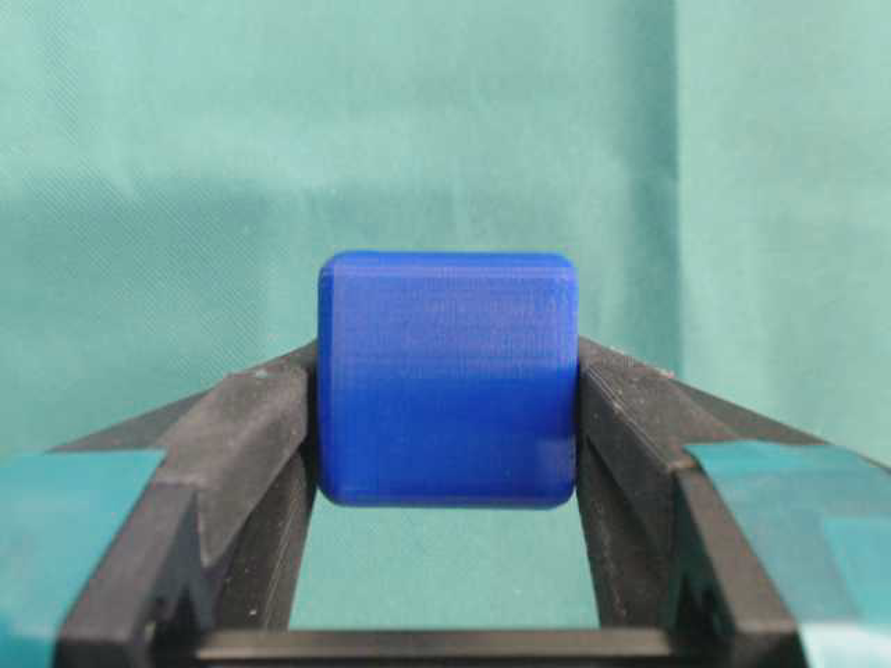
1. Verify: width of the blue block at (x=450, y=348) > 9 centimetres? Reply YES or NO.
NO
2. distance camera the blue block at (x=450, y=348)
13 centimetres
